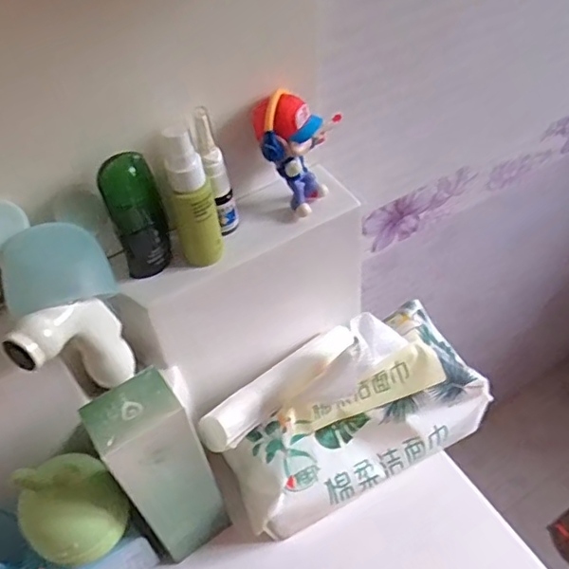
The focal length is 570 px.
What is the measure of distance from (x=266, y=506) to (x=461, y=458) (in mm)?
910

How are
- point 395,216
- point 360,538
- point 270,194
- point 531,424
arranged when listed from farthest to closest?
point 531,424, point 395,216, point 360,538, point 270,194

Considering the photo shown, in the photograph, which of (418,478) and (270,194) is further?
(418,478)

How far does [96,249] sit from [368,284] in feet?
1.24

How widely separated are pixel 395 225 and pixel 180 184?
32.9 cm

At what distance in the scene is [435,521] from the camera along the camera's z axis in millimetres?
486

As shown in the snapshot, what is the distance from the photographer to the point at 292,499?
0.44 m

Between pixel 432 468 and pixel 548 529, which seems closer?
pixel 432 468

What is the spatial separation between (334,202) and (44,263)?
0.21m

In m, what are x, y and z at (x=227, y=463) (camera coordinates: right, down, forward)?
(-0.049, 0.151, 0.481)

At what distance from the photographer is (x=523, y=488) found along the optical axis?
4.053ft

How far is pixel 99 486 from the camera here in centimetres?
37.1

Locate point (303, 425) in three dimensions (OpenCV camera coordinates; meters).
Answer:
(0.015, 0.111, 0.448)

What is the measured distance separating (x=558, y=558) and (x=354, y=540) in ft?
3.06

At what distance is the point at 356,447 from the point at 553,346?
35.49 inches

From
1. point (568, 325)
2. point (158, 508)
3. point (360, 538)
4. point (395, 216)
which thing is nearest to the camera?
point (158, 508)

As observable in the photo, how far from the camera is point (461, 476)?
0.50 m

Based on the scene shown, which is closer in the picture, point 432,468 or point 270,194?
point 270,194

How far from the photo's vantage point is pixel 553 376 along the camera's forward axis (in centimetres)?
129.8

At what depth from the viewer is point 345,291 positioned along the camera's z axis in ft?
1.65

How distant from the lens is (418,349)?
460 mm

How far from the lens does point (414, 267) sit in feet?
2.31

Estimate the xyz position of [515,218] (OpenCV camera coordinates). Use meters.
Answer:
(0.327, -0.093, 0.803)
